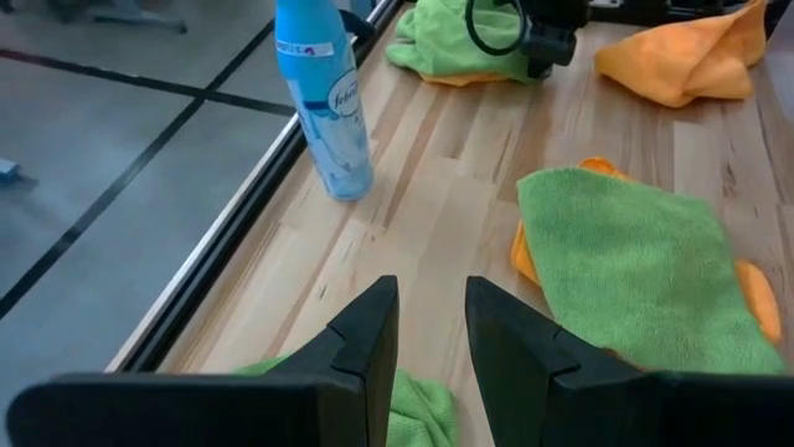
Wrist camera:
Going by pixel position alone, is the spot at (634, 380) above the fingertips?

no

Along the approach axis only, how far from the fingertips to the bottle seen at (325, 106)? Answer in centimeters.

25.2

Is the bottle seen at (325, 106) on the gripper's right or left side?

left

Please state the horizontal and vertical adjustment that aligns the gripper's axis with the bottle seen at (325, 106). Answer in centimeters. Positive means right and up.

-7.3, 3.6

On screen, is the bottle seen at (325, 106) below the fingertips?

no

